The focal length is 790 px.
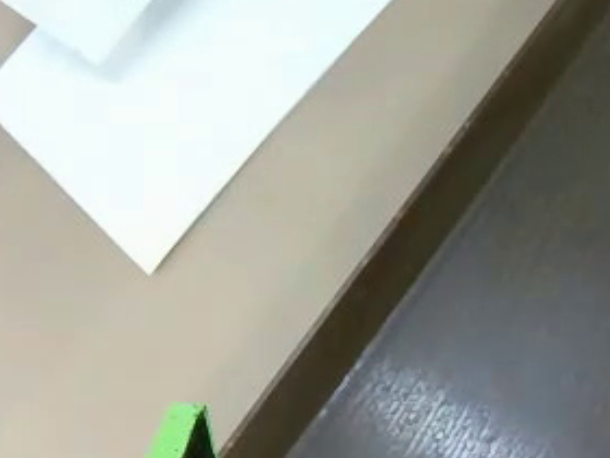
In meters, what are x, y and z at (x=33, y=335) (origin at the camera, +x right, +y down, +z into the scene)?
(-0.161, 0.063, 0.442)

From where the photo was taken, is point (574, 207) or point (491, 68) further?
point (491, 68)

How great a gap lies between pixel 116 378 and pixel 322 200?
0.15m

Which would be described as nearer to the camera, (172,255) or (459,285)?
(459,285)

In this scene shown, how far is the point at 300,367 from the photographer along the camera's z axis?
0.36 meters

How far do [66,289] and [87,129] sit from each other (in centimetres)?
10.3

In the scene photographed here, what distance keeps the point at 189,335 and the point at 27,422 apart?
11.6cm

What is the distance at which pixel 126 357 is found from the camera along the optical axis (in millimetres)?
418

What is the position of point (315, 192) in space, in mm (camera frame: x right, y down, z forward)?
(6, -19, 415)

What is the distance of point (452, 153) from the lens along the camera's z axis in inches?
14.45

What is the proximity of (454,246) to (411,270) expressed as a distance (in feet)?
0.08

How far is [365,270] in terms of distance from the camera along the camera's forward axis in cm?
36.2

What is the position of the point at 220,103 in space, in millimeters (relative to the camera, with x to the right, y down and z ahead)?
(-50, -73, 453)

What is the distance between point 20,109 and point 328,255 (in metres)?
0.25

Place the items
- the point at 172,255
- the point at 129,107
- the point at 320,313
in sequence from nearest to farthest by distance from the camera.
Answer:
the point at 320,313, the point at 172,255, the point at 129,107

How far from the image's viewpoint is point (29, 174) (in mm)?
484

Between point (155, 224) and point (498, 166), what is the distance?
19.3 cm

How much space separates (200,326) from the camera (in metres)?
0.41

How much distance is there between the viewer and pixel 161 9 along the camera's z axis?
494 millimetres

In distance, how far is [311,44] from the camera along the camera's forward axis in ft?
1.47

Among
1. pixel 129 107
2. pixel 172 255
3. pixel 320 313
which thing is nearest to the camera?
pixel 320 313

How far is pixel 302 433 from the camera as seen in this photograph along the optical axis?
36.8cm

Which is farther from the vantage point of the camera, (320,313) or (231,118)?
(231,118)
